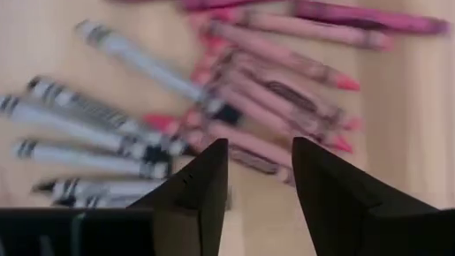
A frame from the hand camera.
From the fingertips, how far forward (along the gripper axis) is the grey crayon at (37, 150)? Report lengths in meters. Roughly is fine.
0.04
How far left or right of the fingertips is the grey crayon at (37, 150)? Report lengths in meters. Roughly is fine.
0.12 left
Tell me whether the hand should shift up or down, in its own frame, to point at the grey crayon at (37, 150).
down
